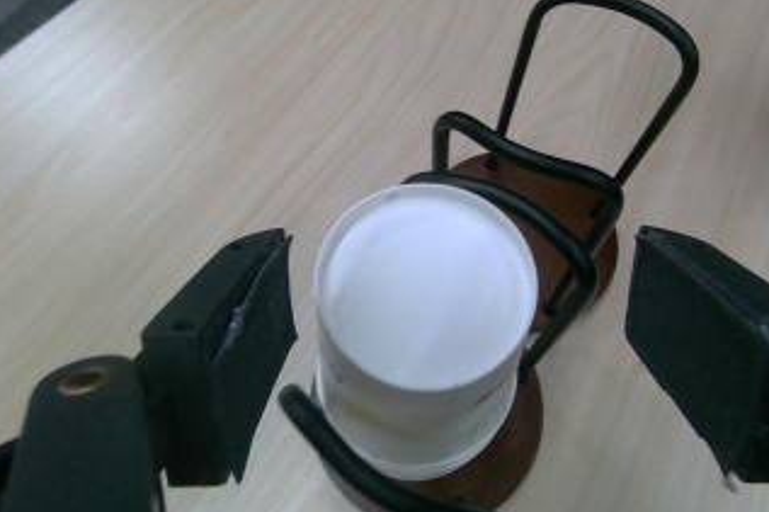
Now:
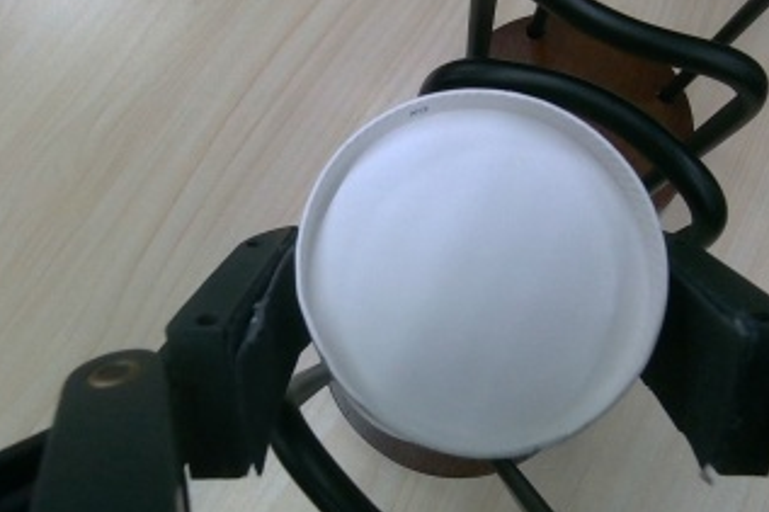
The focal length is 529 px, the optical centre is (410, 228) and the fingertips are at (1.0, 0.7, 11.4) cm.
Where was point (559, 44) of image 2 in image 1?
[511, 175]
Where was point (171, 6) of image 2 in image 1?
[206, 139]
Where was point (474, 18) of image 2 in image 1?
[435, 149]
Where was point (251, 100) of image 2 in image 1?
[264, 212]
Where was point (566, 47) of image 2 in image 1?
[516, 177]
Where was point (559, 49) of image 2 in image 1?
[510, 178]
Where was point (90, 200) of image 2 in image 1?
[124, 288]
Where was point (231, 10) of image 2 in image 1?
[254, 144]
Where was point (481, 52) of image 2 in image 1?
[440, 168]
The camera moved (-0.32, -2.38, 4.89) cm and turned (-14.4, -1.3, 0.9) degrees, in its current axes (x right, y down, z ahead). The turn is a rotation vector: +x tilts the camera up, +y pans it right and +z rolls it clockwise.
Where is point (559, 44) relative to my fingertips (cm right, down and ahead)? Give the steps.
Same point in image 1: (511, 175)
Lens distortion: small
With the camera's turn undone = (511, 175) rotated by (14.4, 1.3, -0.9) degrees = (528, 32)
Disparity in x = 528 − 559 = -31 px
Pixels from centre = 528 − 410 = 118 px
Depth = (focal length × move right − pixels from centre × move ahead) / disparity = (529 × (-0.32) − 118 × 4.89) / (-31) = (-169.28 − 577.02) / (-31) = -746.3 / (-31) = 24.1 cm
Right of the camera = (x − centre x) × depth / focal length = (559 − 410) × 24.1 / 529 = 6.8 cm
Down from the camera = (y − centre y) × depth / focal length = (44 − 228) × 24.1 / 529 = -8.4 cm
Offset = (right, down, depth) − fingertips = (6.8, -8.4, 24.1) − (1.0, 0.7, 11.4) = (5.8, -9.1, 12.7) cm
Between the fingers? no
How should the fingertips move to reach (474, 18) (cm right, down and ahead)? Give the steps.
Same point in image 1: (435, 149)
Lens distortion: small
With the camera's turn undone = (435, 149) rotated by (14.4, 1.3, -0.9) degrees = (447, 4)
Disparity in x = 447 − 474 = -27 px
Pixels from centre = 447 − 410 = 37 px
Depth = (focal length × move right − pixels from centre × move ahead) / disparity = (529 × (-0.32) − 37 × 4.89) / (-27) = (-169.28 − 180.93) / (-27) = -350.21 / (-27) = 13.0 cm
Right of the camera = (x − centre x) × depth / focal length = (474 − 410) × 13.0 / 529 = 1.6 cm
Down from the camera = (y − centre y) × depth / focal length = (18 − 228) × 13.0 / 529 = -5.2 cm
Offset = (right, down, depth) − fingertips = (1.6, -5.2, 13.0) − (1.0, 0.7, 11.4) = (0.6, -5.9, 1.6) cm
Between the fingers? no
